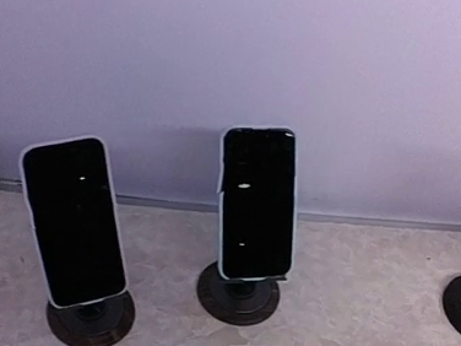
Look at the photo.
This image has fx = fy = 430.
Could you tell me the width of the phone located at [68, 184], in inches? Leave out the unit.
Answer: 2.8
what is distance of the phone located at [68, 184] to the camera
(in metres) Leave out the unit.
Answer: 0.339
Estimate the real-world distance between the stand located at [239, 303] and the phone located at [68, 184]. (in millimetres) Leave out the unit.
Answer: 228
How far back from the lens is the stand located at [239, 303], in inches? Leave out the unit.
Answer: 17.9
